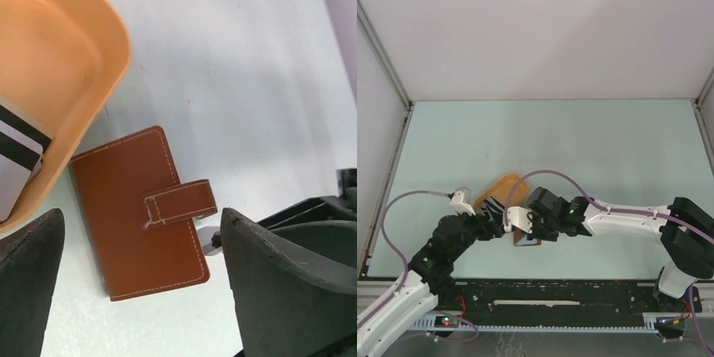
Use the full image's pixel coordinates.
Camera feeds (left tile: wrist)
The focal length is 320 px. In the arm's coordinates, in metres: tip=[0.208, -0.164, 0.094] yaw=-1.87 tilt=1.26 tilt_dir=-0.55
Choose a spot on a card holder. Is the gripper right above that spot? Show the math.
Card holder: pixel (141, 214)
Going straight down, the gripper lands at: (61, 234)
Gap right in the picture ≈ 0.035 m
Gap up in the picture ≈ 0.011 m
Picture right, in the arm's axes = (cos(yaw), sin(yaw)) = (cos(-1.87), sin(-1.87)) = (-0.295, -0.956)
Picture up, in the arm's axes = (-sin(yaw), cos(yaw)) = (0.956, -0.295)
Move = gap right × picture right + gap up × picture up = 0.035 × (-0.295, -0.956) + 0.011 × (0.956, -0.295) = (0.000, -0.037) m
Target = tip + move = (0.208, -0.164) + (0.000, -0.037) = (0.208, -0.201) m
Distance to move = √(0.000² + (-0.037)²) = 0.037 m
Lined up (within 0.02 m)? 0.037 ≥ 0.02, so no
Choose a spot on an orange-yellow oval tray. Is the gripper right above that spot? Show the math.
Orange-yellow oval tray: pixel (73, 41)
Going straight down, the gripper lands at: (61, 234)
Gap right in the picture ≈ -0.004 m
Gap up in the picture ≈ 0.149 m
Picture right, in the arm's axes = (cos(yaw), sin(yaw)) = (cos(-1.87), sin(-1.87)) = (-0.295, -0.956)
Picture up, in the arm's axes = (-sin(yaw), cos(yaw)) = (0.956, -0.295)
Move = gap right × picture right + gap up × picture up = -0.004 × (-0.295, -0.956) + 0.149 × (0.956, -0.295) = (0.144, -0.040) m
Target = tip + move = (0.208, -0.164) + (0.144, -0.040) = (0.352, -0.204) m
Distance to move = √(0.144² + (-0.040)²) = 0.149 m
Lined up (within 0.02 m)? 0.149 ≥ 0.02, so no
